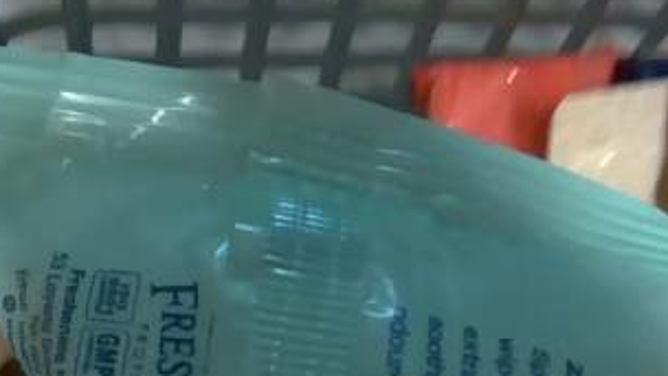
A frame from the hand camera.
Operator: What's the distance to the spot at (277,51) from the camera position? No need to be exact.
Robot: around 308 millimeters
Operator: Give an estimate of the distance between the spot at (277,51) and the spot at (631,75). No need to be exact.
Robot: around 148 millimeters
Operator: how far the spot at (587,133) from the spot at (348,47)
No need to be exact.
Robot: around 101 millimeters
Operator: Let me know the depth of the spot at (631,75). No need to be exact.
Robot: around 324 millimeters
